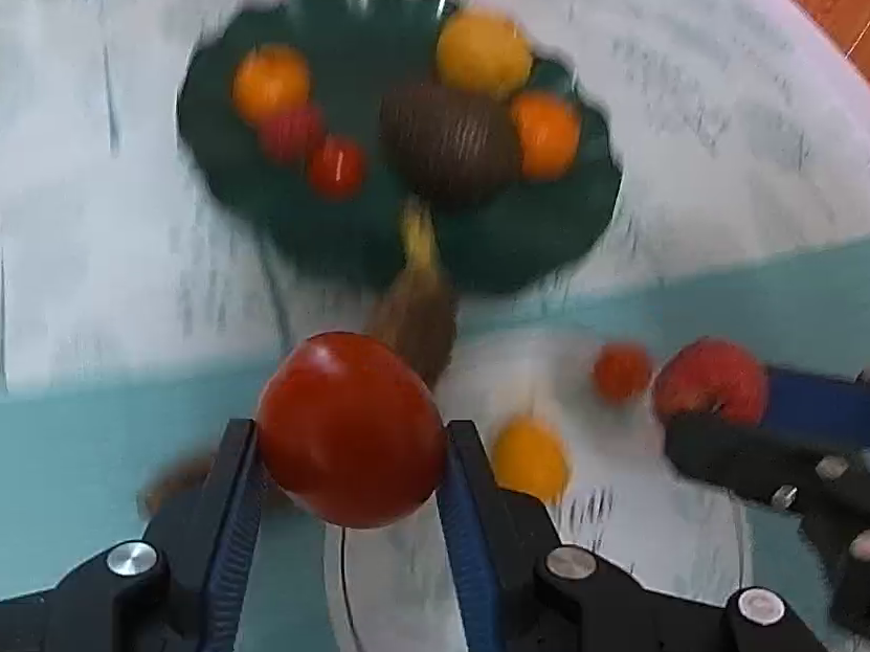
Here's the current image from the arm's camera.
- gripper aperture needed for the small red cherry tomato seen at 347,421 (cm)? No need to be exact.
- approx. 3 cm
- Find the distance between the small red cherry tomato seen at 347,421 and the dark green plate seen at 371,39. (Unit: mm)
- approx. 331 mm
